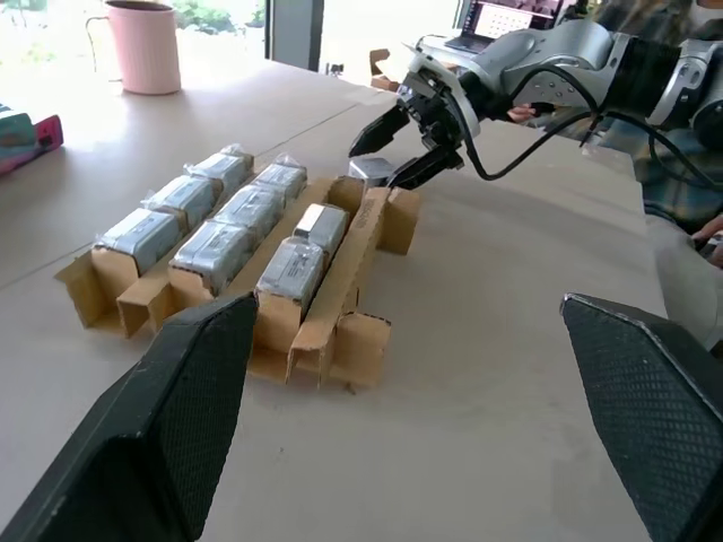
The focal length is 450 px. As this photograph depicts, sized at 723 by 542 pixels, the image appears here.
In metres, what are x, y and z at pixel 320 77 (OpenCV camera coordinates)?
(-0.077, -0.317, 0.732)

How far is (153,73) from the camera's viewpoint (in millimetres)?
535

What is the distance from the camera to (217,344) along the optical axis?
7.8 centimetres

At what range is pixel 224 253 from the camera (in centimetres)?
23.6

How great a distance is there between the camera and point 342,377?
23.3cm

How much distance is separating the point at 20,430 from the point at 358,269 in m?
0.17

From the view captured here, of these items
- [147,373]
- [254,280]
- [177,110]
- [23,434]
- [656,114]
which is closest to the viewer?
[147,373]

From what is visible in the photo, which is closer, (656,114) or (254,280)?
(254,280)

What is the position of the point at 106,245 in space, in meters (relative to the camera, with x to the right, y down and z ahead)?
(-0.134, -0.013, 0.228)

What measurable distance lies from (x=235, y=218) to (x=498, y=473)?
195 mm

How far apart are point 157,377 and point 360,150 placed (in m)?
0.41

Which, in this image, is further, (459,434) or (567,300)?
(459,434)

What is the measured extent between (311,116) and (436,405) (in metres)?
0.44

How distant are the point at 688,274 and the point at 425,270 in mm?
676

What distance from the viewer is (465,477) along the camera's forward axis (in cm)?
19.9

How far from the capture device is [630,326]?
0.248 feet

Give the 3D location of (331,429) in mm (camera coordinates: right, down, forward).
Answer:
(-16, 73, 206)

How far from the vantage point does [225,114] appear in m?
0.52

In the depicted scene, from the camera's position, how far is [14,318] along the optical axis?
8.94 inches

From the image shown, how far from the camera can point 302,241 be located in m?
0.25

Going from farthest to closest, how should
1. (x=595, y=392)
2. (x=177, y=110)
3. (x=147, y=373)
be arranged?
(x=177, y=110), (x=595, y=392), (x=147, y=373)

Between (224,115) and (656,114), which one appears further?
(224,115)

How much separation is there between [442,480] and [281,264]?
127 mm
